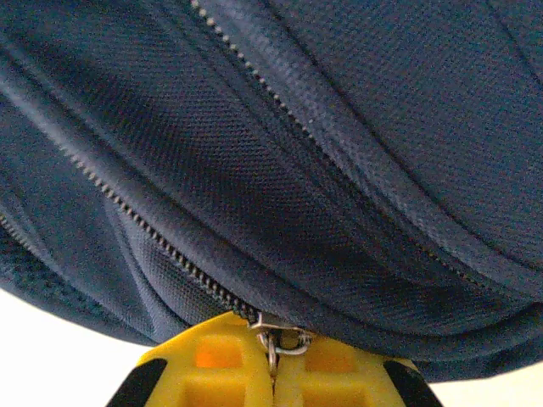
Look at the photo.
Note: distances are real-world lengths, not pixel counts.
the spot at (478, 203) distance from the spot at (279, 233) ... 41mm
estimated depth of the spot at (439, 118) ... 62mm
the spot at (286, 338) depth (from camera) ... 72mm
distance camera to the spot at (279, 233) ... 73mm
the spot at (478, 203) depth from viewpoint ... 66mm
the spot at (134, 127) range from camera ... 68mm
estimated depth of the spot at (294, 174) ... 70mm
